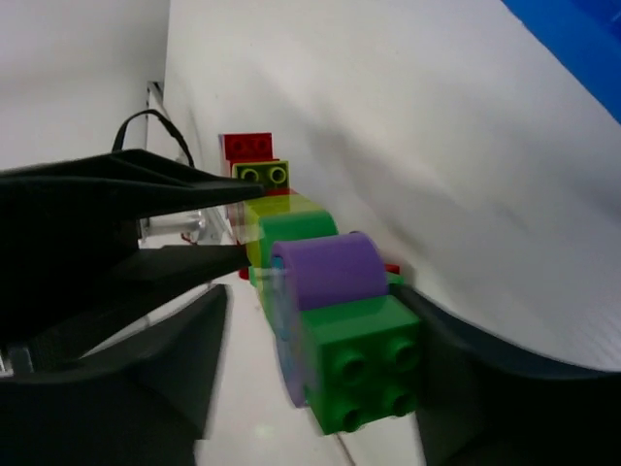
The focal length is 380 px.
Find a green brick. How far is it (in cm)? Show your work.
Pixel: (361, 347)
Opposite edges: (352, 301), (373, 420)
Span in pixels = sqrt((373 - 352)^2 + (420 - 301)^2) = 121 px
Actual span: about 3.3 cm
Depth = focal length * actual span / span in pixels = 380 * 3.3 / 121 = 10.4 cm
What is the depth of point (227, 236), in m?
0.513
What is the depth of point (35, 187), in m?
0.135
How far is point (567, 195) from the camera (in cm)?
17.6
